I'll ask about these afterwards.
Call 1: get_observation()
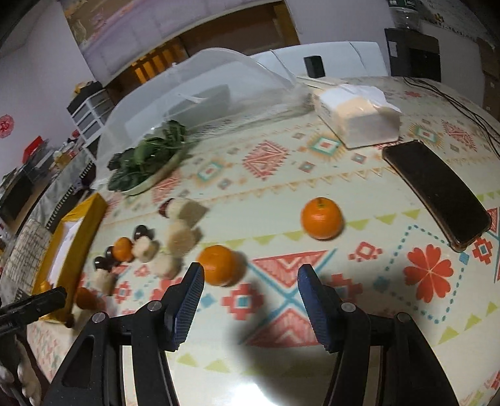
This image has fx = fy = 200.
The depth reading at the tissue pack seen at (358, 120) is 8.3 in.
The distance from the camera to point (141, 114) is 20.2 in.
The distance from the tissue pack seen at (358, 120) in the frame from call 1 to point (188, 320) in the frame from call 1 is 10.3 in.
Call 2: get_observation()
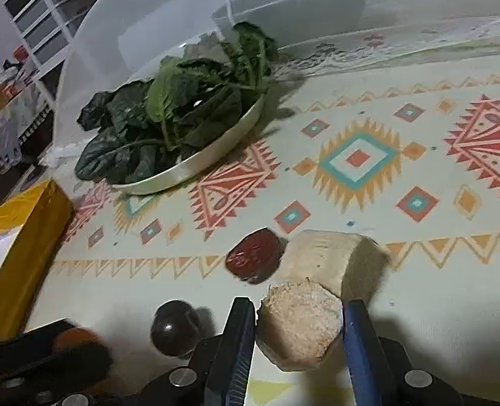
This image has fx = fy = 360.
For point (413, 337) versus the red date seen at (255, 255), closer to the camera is point (413, 337).
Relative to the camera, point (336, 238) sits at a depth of 5.7 in.
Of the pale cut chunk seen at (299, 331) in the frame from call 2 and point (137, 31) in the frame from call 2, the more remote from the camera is point (137, 31) in the frame from call 2.
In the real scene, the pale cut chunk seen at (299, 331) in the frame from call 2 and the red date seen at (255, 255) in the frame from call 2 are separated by 2.7 in, point to point.
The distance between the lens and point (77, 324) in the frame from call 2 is 8.9 in.
